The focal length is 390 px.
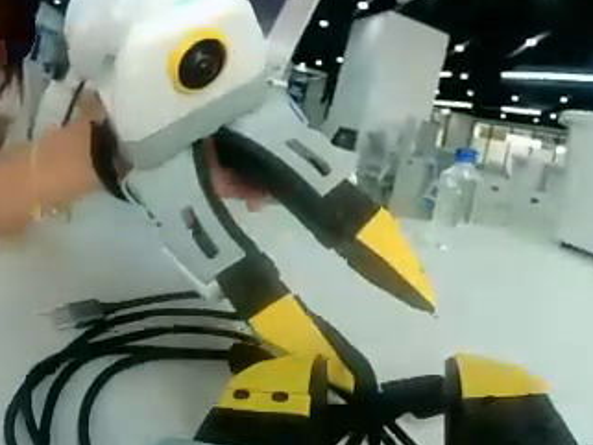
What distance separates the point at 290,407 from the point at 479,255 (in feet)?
1.624

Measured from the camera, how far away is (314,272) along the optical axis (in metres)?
0.357

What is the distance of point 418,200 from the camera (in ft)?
11.620

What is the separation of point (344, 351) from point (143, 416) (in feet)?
0.310

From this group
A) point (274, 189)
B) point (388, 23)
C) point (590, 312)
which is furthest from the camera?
point (388, 23)

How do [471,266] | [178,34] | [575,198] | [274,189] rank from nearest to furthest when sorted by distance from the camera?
[178,34]
[274,189]
[471,266]
[575,198]

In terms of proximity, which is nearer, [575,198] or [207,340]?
[207,340]

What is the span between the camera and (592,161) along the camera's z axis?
57.0 cm

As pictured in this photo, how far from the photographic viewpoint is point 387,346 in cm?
24.6

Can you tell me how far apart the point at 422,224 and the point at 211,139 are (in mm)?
530

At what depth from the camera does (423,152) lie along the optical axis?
3.826 m

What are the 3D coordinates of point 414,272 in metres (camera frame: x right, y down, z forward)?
(0.049, 0.022, 0.160)

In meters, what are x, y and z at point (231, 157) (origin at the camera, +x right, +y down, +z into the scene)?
(-0.032, -0.031, 0.190)

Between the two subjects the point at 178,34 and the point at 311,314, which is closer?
the point at 178,34

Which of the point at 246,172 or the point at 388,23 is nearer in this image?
the point at 246,172

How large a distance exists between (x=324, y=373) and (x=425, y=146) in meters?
4.090

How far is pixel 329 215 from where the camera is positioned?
0.168 m

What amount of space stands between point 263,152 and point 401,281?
8.5cm

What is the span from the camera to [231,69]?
0.153 meters

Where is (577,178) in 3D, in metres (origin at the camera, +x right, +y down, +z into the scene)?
(0.534, -0.074, 0.607)

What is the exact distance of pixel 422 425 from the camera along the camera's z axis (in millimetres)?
169

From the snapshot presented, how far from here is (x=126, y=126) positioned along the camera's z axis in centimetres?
14.5

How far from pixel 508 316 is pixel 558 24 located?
15.271 ft
